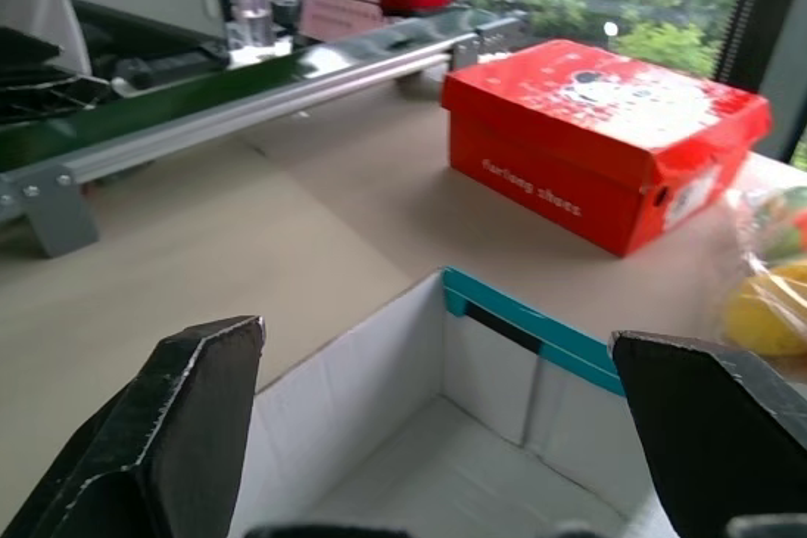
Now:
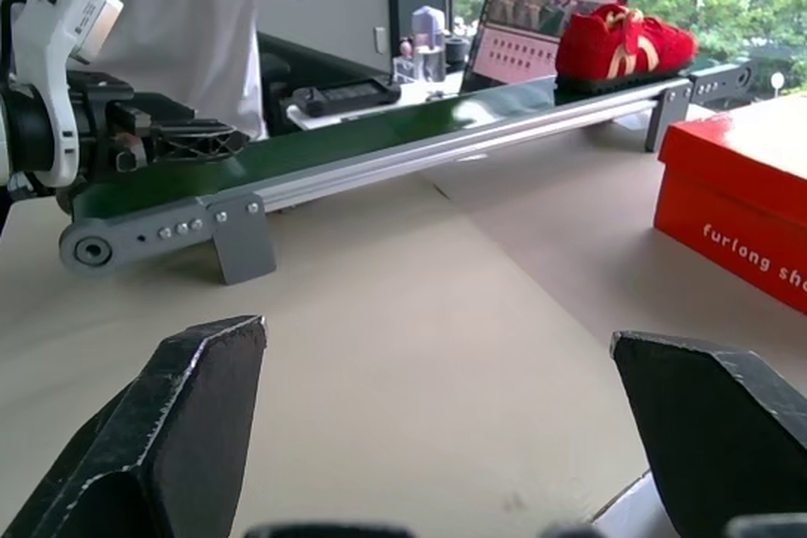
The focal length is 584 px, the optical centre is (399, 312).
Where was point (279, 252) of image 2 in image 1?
[100, 223]
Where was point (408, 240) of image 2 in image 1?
[231, 200]
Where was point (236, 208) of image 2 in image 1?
[46, 181]
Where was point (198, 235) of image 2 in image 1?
[7, 211]
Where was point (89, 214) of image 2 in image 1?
out of view
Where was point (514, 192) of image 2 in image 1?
[334, 146]
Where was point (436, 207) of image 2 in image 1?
[259, 166]
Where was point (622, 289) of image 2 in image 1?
[418, 223]
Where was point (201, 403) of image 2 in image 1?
on the gripper
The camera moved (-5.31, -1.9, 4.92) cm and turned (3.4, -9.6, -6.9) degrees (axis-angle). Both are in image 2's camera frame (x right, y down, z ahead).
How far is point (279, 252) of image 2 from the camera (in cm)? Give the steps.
Match in image 1: (100, 223)
Lens distortion: small
With the camera's turn undone = (100, 223) rotated by (-3.4, 9.6, 6.9) degrees = (226, 236)
Shift in x = 226 - 279 = -53 px
Pixels from centre = 226 - 399 = -173 px
Depth = (focal length · move right - pixels from centre · move ahead) / shift = (584 · (-5.31) - (-173) · 4.92) / (-53) = (-3101.04 - (-851.16)) / (-53) = -2249.88 / (-53) = 42.5 cm
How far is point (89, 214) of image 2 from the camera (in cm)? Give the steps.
Match in image 1: out of view, so can't triangulate
Estimated depth ≈ 32.6 cm
